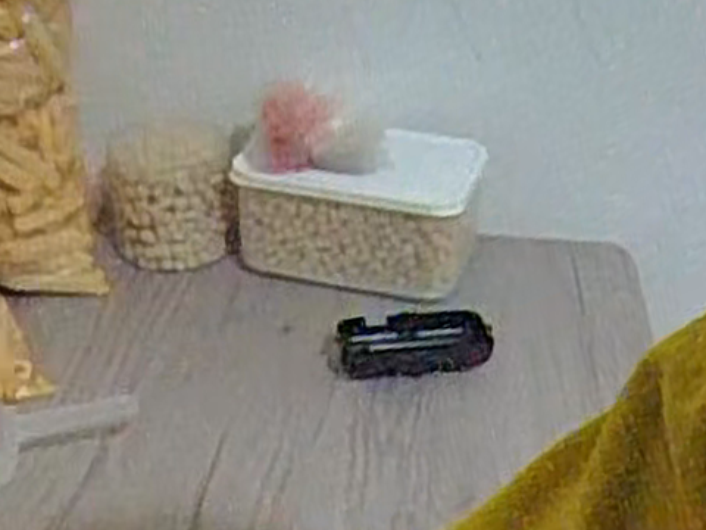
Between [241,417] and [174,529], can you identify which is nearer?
[174,529]

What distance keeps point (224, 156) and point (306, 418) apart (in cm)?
26.1

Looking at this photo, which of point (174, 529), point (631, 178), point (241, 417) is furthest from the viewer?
point (631, 178)

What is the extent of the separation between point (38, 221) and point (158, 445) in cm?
23.6

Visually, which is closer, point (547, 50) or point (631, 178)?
point (547, 50)

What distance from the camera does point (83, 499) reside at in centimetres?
68.8

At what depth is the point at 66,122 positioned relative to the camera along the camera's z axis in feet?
2.83

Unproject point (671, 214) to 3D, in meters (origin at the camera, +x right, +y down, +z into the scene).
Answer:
(0.290, -0.047, 1.024)

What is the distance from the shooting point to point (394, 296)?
0.90 meters

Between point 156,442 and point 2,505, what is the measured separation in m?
0.10

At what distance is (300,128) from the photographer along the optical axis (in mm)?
892

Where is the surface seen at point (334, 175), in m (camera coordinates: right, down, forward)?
(-0.014, -0.067, 0.867)

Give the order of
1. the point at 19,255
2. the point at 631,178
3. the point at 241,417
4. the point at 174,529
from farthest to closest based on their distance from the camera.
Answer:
the point at 631,178 > the point at 19,255 > the point at 241,417 > the point at 174,529

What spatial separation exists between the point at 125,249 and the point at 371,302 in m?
0.20

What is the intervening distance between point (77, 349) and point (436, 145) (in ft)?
1.04

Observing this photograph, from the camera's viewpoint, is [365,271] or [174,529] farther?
[365,271]

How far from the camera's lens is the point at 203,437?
0.73 metres

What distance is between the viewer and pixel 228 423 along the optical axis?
75.1 centimetres

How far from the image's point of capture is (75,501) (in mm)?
688

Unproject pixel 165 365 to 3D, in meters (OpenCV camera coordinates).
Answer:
(-0.133, 0.072, 0.820)

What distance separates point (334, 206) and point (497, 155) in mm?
155

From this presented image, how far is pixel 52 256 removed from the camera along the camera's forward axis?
882mm

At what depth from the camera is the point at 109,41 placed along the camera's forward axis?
827 mm
